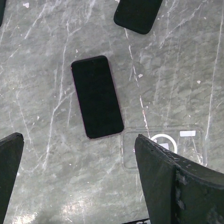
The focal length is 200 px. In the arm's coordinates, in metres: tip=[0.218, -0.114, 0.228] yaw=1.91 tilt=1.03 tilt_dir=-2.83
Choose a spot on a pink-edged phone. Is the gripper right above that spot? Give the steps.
Pink-edged phone: pixel (97, 97)
Spot straight below the gripper: (77, 140)
Error right in the image ~ 0.034 m
Error up in the image ~ 0.078 m
Image right, in the arm's axes = (cos(yaw), sin(yaw)) = (cos(1.91), sin(1.91)) = (-0.333, 0.943)
Image up, in the arm's axes = (-sin(yaw), cos(yaw)) = (-0.943, -0.333)
Move = error right * image right + error up * image up = 0.034 * (-0.333, 0.943) + 0.078 * (-0.943, -0.333) = (-0.085, 0.006) m
Goal = tip + move = (0.218, -0.114) + (-0.085, 0.006) = (0.133, -0.108) m
Length of the move = sqrt((-0.085)**2 + 0.006**2) = 0.085 m
Lined up (within 0.02 m)? 0.085 >= 0.02, so no
